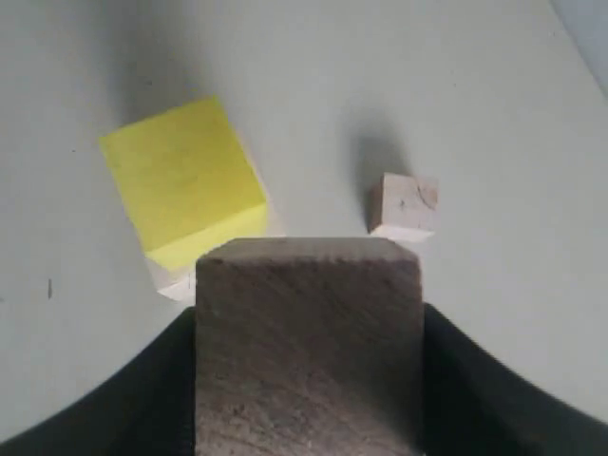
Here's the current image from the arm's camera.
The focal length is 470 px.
**Point <154, 370> or point <230, 34>, which one's closer?**
point <154, 370>

**What depth would a depth sensor at the camera report for point <333, 274>? In centimeters, please. Digits only.**
9.2

**Tell me if point <137, 373> is beyond 4 cm from the camera. Write 1 for yes and 0 for no.**
1

**I'd like the distance from the camera to point <461, 42>. In centimeters, please. Digits only.**
42.4

**depth from camera for point <199, 422>
In centimeters, please. Digits only.**
9.2

**Report the point-to-point distance between point <333, 274> and point <199, 422>. In centimeters, please. Digits only.**
3.9

